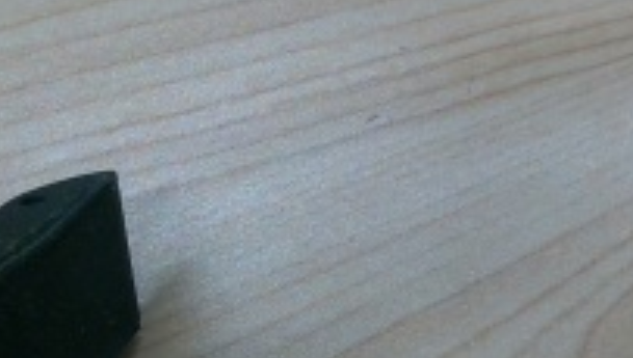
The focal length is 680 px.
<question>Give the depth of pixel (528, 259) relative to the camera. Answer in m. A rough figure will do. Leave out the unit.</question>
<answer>0.10</answer>
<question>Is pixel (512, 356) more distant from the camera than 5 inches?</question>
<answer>no</answer>
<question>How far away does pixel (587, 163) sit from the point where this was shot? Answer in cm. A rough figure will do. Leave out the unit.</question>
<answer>10</answer>
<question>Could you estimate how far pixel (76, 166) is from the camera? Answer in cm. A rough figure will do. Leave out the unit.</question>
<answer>11</answer>
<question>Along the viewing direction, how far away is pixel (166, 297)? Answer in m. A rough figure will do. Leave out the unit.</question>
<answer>0.10</answer>
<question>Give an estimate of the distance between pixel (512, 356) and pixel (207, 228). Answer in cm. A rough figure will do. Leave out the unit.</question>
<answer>5</answer>
